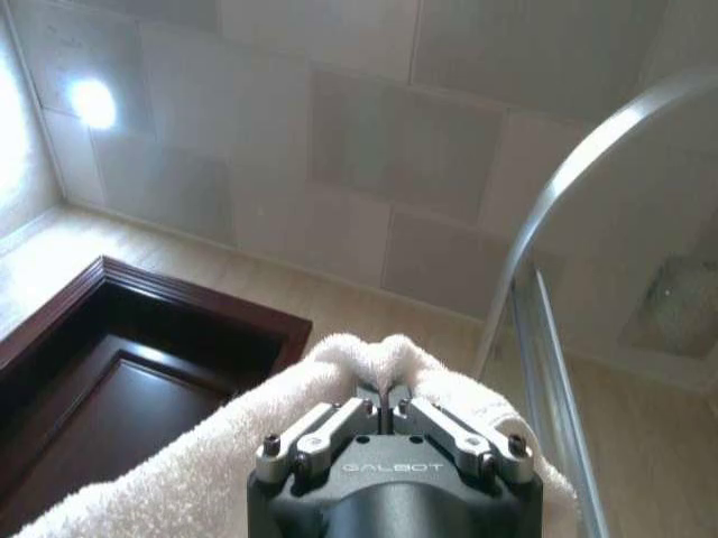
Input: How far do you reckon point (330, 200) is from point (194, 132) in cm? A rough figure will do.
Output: 47 centimeters.
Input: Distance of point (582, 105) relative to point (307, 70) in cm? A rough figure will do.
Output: 72 centimeters.
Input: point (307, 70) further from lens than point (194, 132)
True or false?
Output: False.
